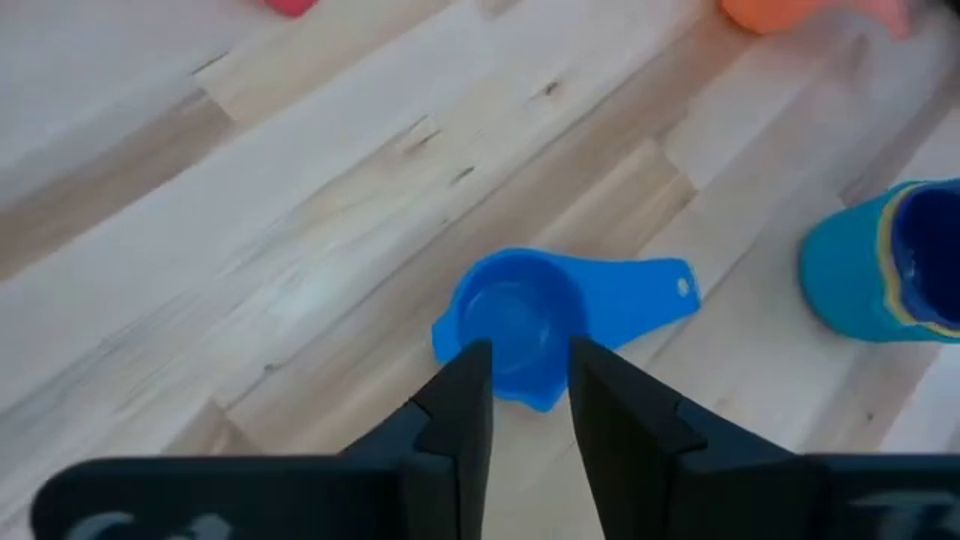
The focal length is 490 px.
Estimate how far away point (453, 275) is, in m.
0.243
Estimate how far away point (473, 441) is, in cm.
6.9
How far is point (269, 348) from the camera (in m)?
0.216
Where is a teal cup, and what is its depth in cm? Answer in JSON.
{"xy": [881, 252], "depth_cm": 24.1}
